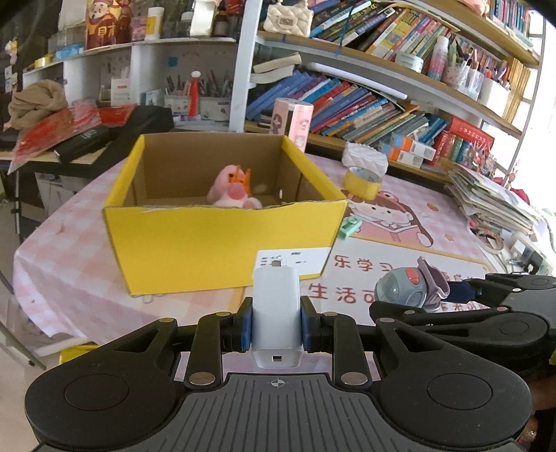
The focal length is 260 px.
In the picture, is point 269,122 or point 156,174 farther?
point 269,122

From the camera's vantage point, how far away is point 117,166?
0.486 meters

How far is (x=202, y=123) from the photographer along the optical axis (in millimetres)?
776

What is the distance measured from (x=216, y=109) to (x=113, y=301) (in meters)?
0.762

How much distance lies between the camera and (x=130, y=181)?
256mm

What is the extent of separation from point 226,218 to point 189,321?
4.55 inches

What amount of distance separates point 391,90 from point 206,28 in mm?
546

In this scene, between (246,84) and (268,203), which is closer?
(268,203)

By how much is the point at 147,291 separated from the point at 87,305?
8.3cm

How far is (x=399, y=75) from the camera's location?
24.54 inches

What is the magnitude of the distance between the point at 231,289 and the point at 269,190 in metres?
0.230

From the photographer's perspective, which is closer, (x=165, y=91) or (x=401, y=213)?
(x=401, y=213)

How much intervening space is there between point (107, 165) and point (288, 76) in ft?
1.739

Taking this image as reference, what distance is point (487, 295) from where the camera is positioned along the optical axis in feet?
0.530

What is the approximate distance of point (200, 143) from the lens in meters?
0.373

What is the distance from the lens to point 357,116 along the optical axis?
699 mm

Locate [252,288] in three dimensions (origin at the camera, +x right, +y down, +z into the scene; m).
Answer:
(-0.032, 0.056, 0.300)

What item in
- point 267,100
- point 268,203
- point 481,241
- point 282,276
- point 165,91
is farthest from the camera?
point 165,91

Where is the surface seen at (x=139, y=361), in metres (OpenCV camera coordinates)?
(-0.041, 0.035, 0.062)

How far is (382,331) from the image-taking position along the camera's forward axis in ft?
0.274

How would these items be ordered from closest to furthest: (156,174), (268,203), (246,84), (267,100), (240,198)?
1. (240,198)
2. (156,174)
3. (268,203)
4. (246,84)
5. (267,100)

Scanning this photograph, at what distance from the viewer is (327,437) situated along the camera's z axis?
4.1 cm

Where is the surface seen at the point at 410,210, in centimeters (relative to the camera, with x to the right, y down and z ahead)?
(30.5, -6.9, 54.8)
